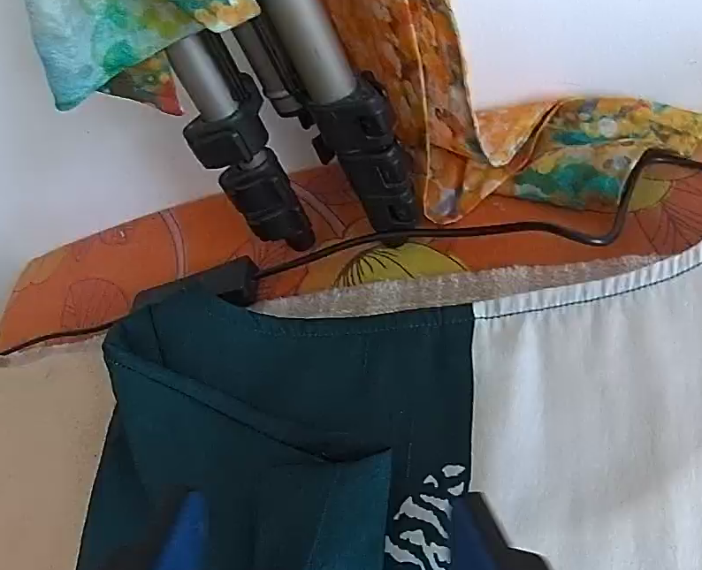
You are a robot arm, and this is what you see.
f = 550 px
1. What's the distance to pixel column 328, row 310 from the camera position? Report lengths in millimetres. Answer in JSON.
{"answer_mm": 209}
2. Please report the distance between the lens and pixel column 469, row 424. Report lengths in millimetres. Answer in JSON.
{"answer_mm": 156}
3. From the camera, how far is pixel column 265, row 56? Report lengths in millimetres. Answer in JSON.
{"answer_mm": 166}
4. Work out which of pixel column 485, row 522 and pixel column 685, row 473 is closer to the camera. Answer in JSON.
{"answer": "pixel column 485, row 522"}
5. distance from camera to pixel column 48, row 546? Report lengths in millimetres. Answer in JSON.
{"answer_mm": 191}
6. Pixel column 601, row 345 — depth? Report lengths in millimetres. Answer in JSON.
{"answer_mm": 154}
